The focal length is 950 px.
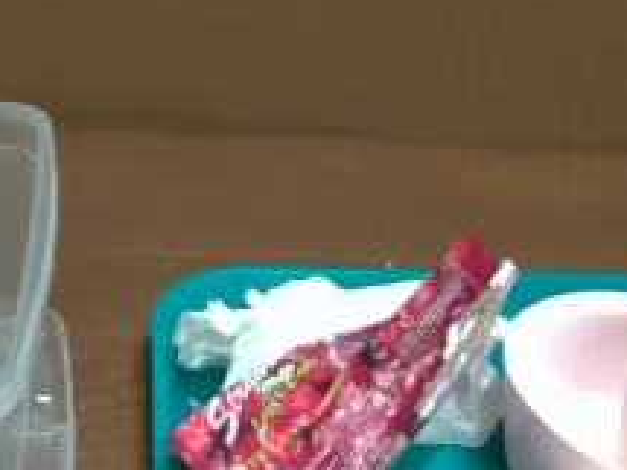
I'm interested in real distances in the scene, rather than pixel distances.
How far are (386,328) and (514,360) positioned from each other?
0.147 feet

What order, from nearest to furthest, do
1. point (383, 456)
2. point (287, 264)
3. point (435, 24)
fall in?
point (383, 456)
point (287, 264)
point (435, 24)

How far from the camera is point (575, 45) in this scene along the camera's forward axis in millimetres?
631

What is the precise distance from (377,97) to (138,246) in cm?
21.8

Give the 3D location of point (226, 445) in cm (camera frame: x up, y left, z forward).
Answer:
(-7.0, 3.0, 31.3)

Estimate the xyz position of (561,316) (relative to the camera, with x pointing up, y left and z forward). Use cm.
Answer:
(-3.1, -9.2, 37.9)

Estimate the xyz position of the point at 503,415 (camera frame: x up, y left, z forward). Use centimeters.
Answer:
(-6.8, -6.9, 36.9)

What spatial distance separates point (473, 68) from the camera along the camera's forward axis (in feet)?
2.062

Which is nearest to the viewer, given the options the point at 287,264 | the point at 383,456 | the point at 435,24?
the point at 383,456

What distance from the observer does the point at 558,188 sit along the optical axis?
602 mm

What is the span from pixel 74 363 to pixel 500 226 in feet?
0.868

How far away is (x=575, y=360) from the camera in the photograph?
15.04 inches

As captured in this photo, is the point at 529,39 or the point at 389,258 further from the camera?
the point at 529,39

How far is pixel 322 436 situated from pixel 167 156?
294 millimetres

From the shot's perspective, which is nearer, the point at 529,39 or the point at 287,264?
the point at 287,264

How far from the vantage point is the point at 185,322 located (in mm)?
373

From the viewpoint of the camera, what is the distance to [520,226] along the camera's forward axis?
552 mm

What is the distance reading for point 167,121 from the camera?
615 millimetres

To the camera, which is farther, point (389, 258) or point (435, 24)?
point (435, 24)

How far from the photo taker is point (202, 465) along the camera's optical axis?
0.309m

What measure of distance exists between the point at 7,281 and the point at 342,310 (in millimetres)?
141

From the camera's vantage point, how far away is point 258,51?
23.66 inches

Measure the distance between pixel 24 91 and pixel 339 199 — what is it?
216mm
